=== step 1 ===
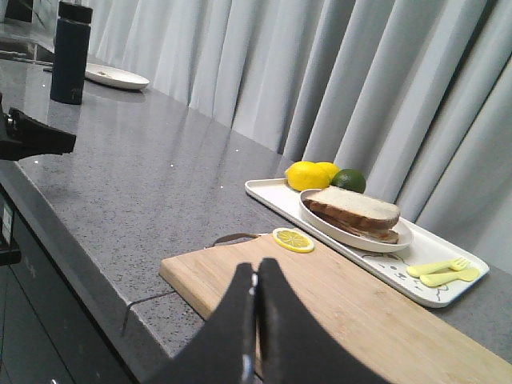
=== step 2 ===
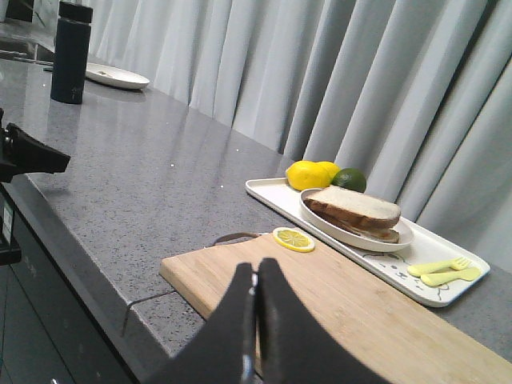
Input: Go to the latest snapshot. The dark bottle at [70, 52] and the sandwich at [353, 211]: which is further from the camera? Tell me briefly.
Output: The more distant is the dark bottle.
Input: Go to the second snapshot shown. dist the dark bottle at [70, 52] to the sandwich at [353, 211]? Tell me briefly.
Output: It's about 717 millimetres.
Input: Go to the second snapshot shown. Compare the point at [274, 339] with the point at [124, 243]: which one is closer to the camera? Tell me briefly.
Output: The nearer one is the point at [274, 339].
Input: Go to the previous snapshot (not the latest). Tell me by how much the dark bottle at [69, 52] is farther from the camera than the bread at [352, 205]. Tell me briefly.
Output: Close to 258 millimetres.
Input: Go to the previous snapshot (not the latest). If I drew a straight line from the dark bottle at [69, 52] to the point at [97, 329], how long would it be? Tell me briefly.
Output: That's roughly 705 millimetres.
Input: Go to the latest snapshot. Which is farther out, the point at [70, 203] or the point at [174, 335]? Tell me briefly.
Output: The point at [70, 203].
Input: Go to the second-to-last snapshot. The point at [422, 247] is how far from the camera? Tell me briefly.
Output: About 689 millimetres.
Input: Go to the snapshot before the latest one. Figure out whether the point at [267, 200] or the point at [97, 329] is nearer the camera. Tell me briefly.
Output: The point at [97, 329], by the look of it.
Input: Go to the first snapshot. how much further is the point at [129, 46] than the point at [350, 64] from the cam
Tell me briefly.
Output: I'd say 667 millimetres.
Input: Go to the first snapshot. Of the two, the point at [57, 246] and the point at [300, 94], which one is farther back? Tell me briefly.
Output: That would be the point at [300, 94].
